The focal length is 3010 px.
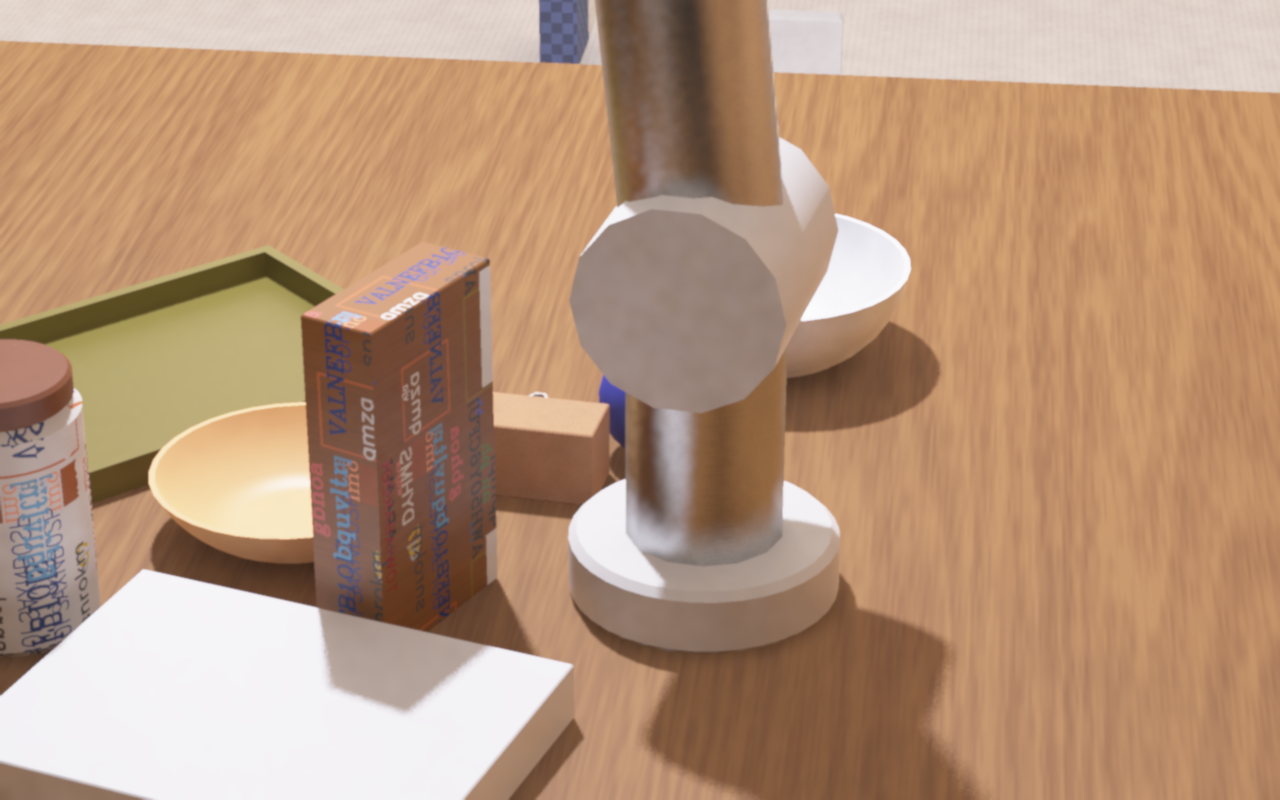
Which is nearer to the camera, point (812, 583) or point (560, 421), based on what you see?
point (812, 583)

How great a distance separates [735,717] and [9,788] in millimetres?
331

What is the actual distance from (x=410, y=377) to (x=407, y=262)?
0.064m

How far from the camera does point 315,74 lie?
2149mm

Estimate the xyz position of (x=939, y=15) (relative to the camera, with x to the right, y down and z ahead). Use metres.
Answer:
(0.487, -0.625, 4.891)

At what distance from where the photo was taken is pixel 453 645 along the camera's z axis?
1397mm

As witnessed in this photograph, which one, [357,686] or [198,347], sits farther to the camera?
[198,347]

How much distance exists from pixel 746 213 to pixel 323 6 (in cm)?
364.9

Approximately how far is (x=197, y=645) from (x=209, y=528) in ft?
0.328

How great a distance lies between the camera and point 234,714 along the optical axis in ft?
4.411

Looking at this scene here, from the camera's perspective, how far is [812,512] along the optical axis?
150.0 centimetres

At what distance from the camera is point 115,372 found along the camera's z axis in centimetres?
171.3

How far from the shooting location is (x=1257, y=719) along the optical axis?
1.395 meters

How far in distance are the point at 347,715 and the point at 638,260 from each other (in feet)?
0.799

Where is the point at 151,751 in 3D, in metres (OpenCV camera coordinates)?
(-0.214, 0.154, 1.318)

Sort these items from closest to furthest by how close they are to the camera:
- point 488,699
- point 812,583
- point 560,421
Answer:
point 488,699 → point 812,583 → point 560,421

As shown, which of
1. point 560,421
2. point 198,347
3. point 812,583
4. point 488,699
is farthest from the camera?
point 198,347

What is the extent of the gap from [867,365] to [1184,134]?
1.411 feet

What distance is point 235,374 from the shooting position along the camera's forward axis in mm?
1710

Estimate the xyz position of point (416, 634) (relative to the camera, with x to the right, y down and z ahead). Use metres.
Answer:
(-0.105, 0.110, 1.406)

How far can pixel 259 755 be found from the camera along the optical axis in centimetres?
131.5

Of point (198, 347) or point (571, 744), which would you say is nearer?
point (571, 744)

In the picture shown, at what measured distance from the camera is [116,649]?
54.88 inches
